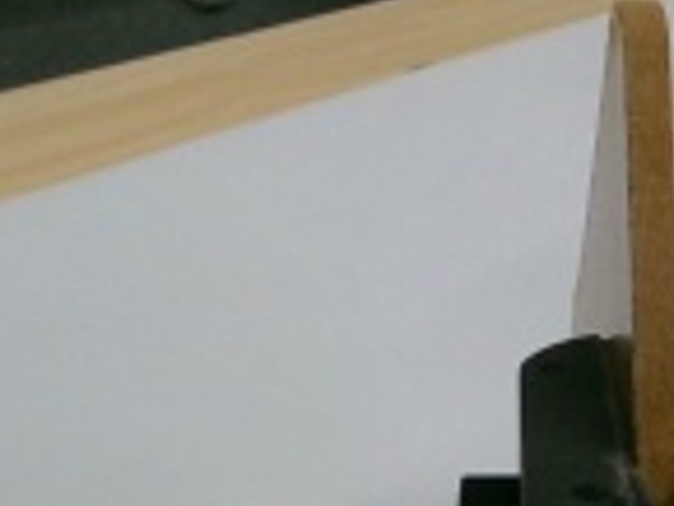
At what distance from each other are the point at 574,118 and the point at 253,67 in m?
0.151

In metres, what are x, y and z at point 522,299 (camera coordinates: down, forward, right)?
(0.016, 0.353, 0.066)

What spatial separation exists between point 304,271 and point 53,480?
4.38 inches

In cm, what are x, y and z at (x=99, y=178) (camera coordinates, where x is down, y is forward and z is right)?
(-2.5, 38.1, -8.0)

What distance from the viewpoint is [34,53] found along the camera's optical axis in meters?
1.786

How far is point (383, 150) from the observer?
41.5 cm

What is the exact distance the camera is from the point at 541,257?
1.223 feet

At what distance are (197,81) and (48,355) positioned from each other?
0.649 feet

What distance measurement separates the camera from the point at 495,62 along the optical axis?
481 mm

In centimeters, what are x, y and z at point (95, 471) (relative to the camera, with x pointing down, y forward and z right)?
(5.9, 28.3, -6.3)

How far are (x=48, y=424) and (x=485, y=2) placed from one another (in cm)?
37.8

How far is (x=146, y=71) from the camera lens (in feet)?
1.579

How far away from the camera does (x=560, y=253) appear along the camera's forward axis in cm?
37.6

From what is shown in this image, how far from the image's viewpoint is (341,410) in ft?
1.002

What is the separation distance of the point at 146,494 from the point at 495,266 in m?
0.151

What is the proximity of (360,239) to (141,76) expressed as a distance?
0.517 ft

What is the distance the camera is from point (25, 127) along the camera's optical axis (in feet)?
1.437

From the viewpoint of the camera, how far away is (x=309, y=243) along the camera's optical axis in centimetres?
36.6
